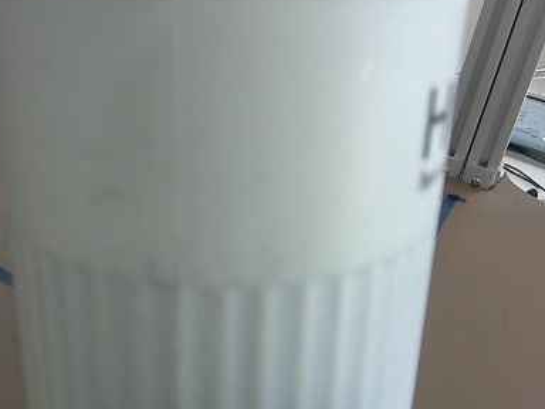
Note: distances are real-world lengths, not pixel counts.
Between the spot at <304, 195> and the spot at <58, 83>, the distance is 4.6 centimetres.
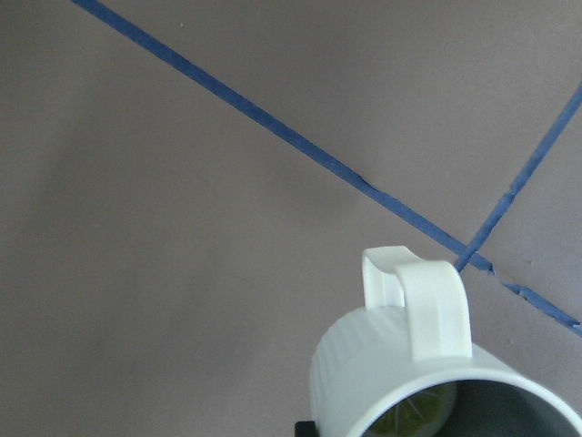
Between the spot at <340, 39> and the spot at <332, 338>, the distance is 24.0 centimetres.
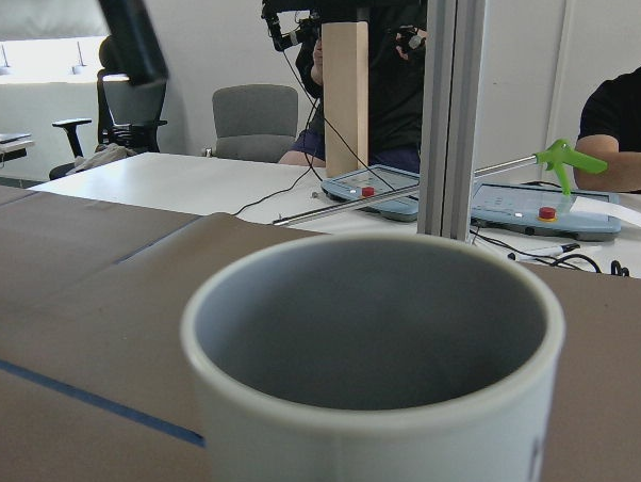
Between the spot at <617, 328> and the spot at <212, 403>, the distance is 49.4 centimetres.
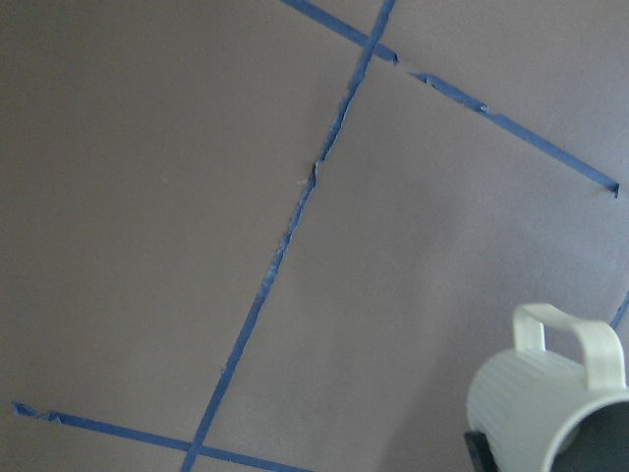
Between the spot at <91, 350> and the spot at <291, 160>, the distance is 23.4 centimetres.
